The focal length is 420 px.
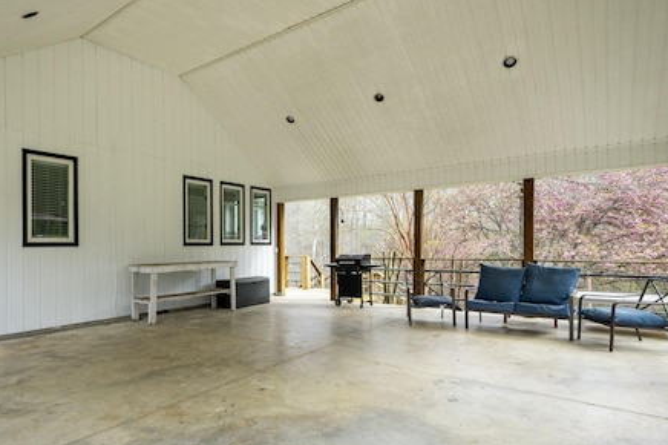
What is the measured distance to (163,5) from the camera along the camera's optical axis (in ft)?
17.3

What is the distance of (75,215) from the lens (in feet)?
18.2

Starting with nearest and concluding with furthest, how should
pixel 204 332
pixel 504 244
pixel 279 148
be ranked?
pixel 204 332, pixel 279 148, pixel 504 244

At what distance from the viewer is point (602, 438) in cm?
263

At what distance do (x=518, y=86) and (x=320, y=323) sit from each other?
165 inches

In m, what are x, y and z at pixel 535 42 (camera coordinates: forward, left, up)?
(5.40, -2.31, 2.08)

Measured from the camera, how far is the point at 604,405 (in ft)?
10.4

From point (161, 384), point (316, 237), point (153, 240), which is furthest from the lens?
point (316, 237)

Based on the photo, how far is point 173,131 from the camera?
23.7 feet

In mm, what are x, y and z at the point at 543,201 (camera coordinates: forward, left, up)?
(10420, -4754, 431)

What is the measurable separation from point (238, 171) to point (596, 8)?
6126 millimetres

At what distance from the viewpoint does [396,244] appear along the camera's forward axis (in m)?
12.0

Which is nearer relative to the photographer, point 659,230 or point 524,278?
point 524,278

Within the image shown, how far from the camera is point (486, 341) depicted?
5219 millimetres

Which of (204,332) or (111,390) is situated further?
(204,332)

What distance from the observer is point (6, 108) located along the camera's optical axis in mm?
4892

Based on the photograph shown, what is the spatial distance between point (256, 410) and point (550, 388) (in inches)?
93.6

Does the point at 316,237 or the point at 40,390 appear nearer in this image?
the point at 40,390

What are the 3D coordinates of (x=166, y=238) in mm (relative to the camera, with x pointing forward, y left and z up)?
(6927, 2893, -285)

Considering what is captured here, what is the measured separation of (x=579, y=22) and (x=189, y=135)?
19.2 feet

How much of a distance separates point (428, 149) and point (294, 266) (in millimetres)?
6668

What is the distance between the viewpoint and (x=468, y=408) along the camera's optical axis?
300 centimetres

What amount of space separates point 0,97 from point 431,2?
17.4ft
